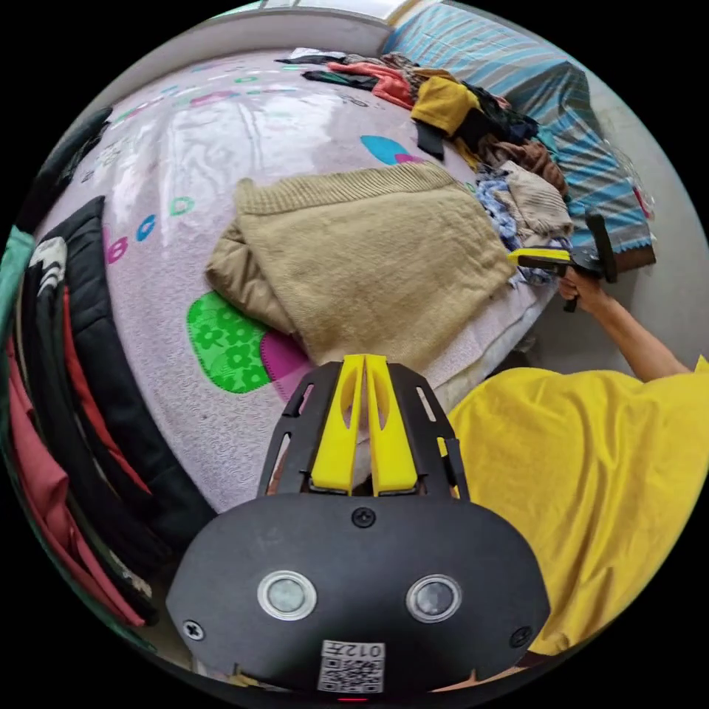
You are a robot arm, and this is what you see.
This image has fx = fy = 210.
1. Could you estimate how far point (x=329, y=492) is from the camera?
Point (x=329, y=492) appears at a camera distance of 6.2 cm.
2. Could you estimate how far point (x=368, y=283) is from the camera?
Point (x=368, y=283) appears at a camera distance of 21.8 cm.
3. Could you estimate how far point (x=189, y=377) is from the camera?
Point (x=189, y=377) appears at a camera distance of 16.9 cm.
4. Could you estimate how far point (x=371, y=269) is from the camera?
Point (x=371, y=269) appears at a camera distance of 22.0 cm.
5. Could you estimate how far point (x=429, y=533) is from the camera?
Point (x=429, y=533) appears at a camera distance of 4.2 cm.
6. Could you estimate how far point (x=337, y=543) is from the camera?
Point (x=337, y=543) appears at a camera distance of 4.1 cm.
